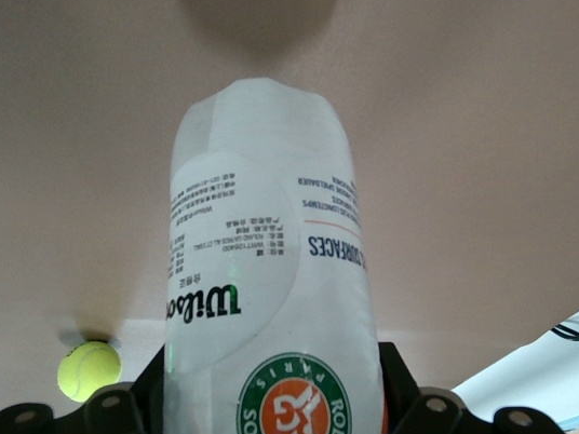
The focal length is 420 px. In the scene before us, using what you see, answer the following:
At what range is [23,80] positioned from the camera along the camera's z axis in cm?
22.8

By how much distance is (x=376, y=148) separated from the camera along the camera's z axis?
0.268 m

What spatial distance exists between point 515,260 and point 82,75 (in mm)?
379

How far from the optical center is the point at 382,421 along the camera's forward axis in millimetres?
116

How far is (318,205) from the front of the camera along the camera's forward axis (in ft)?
0.414

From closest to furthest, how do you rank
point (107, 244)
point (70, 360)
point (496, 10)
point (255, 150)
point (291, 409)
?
point (291, 409)
point (255, 150)
point (496, 10)
point (107, 244)
point (70, 360)

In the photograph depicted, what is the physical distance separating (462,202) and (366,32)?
0.165m

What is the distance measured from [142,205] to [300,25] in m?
0.181

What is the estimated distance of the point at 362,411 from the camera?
0.360ft

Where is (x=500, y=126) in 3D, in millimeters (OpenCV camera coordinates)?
(131, -56, 253)

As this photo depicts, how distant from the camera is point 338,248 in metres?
0.125

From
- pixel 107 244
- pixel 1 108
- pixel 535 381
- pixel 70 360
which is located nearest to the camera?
pixel 1 108

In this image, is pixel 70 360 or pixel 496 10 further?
pixel 70 360

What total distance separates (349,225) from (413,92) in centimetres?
13.4

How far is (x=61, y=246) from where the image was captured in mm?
355

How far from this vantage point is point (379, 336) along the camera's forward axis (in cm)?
52.9

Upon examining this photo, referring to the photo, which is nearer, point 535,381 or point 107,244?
point 107,244

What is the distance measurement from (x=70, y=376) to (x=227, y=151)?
0.462m

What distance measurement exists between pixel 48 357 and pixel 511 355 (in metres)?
0.650

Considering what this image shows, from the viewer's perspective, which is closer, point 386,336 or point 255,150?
point 255,150

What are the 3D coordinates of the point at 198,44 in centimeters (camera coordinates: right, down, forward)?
(-4.6, -8.7, 21.1)

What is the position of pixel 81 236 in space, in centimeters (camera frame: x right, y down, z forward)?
(-16.8, 1.6, 34.5)

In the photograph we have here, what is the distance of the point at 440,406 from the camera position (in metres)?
0.107
